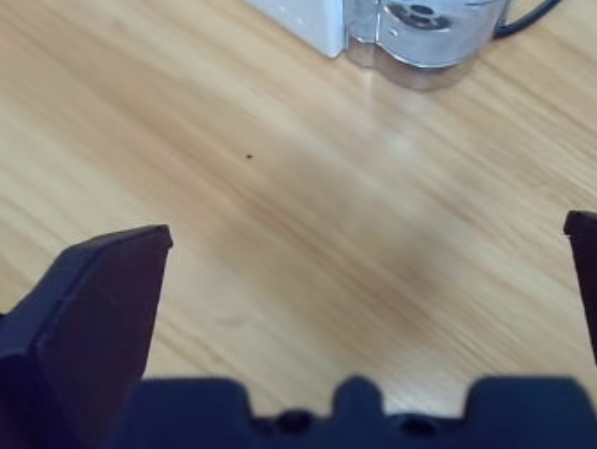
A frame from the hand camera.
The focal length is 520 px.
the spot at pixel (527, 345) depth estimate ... 10.3 in
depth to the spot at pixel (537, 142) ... 11.2 in
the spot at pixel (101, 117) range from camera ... 12.4 in
